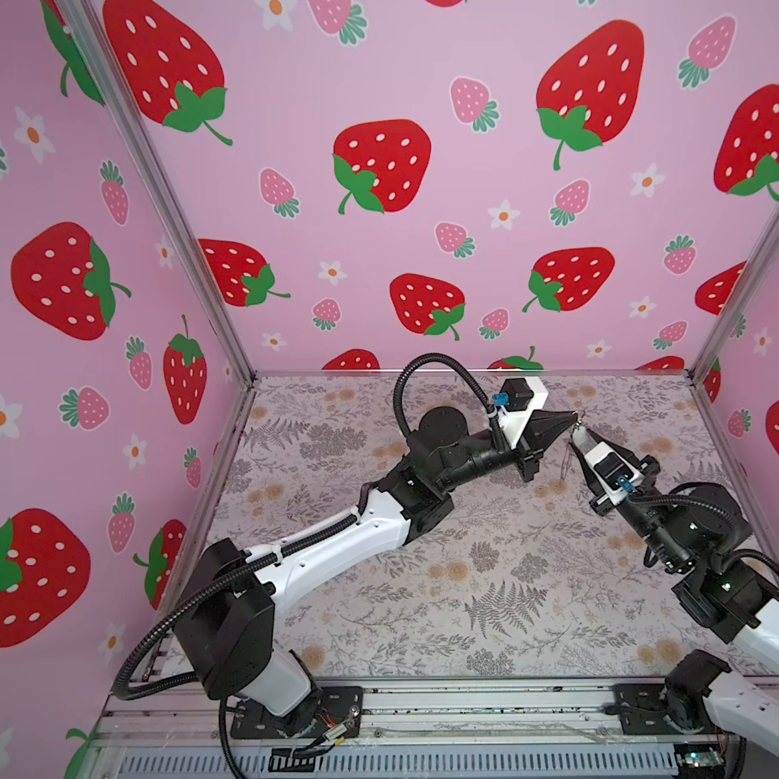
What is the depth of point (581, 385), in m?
1.227
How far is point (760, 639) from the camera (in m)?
0.498
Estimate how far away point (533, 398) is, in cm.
55.3
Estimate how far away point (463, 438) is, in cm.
53.8
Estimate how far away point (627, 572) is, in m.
0.908
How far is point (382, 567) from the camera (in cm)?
91.4
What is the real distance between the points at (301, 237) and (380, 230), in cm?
16.7
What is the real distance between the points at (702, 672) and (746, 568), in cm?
21.6
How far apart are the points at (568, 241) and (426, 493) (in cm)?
68.1
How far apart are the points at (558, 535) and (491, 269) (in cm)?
59.2
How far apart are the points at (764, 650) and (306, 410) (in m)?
0.991
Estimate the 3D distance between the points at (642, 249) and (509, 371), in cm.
43.4
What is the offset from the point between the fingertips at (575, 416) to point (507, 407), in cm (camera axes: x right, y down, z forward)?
-10.3, -1.0, -8.8
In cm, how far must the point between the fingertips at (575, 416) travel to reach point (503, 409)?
13.7
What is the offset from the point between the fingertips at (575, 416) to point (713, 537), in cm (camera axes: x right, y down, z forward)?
11.1, 13.1, -13.9
